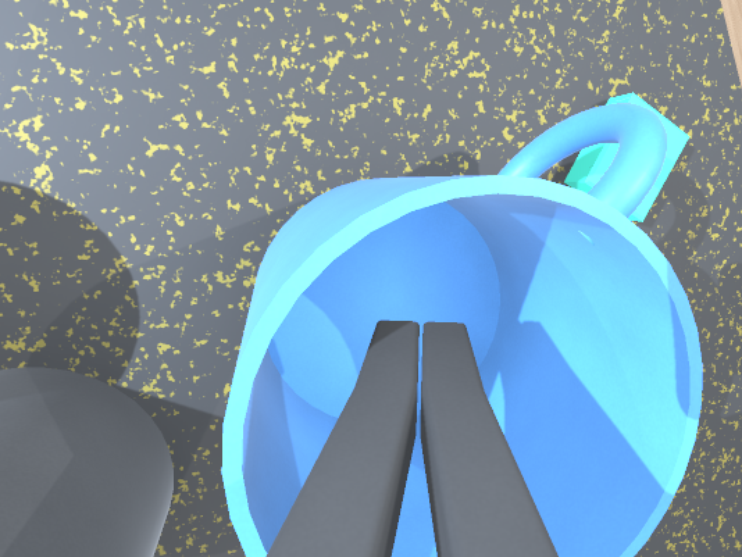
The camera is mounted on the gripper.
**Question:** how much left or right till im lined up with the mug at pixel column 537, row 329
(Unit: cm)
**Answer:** right 3.7 centimetres

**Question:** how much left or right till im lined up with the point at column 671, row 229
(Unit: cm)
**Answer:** right 10.2 centimetres

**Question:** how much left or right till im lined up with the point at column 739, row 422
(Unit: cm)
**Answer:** right 14.9 centimetres

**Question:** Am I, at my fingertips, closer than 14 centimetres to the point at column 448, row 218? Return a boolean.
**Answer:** true

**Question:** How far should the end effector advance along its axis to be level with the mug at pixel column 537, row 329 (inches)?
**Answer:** 1.7 inches

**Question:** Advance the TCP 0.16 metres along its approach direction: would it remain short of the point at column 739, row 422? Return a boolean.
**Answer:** false

